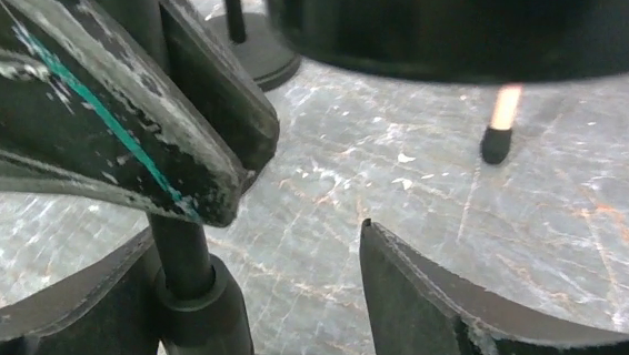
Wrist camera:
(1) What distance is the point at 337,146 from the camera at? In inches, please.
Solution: The z-distance from the camera to the point at 337,146 is 14.5 inches.
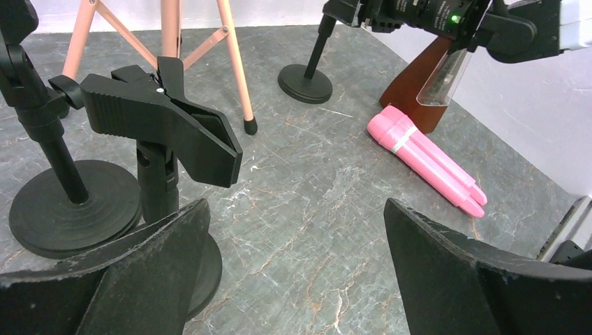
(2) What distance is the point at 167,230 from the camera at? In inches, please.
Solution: The z-distance from the camera to the point at 167,230 is 4.0 inches.
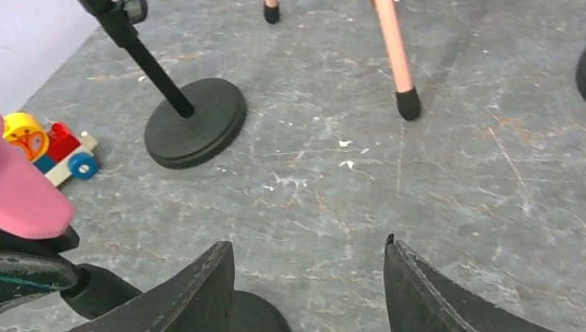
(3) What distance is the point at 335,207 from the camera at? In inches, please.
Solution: The z-distance from the camera to the point at 335,207 is 14.8 inches.
